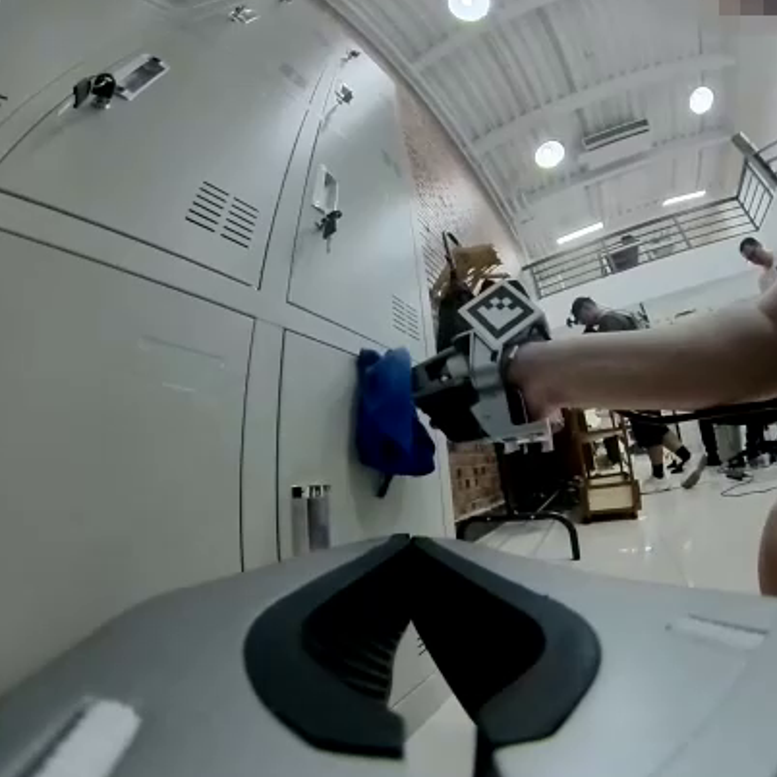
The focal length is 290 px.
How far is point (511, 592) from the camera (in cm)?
5.3
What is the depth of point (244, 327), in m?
0.24
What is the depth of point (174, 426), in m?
0.18
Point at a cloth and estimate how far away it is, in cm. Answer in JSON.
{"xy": [395, 445], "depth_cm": 30.2}
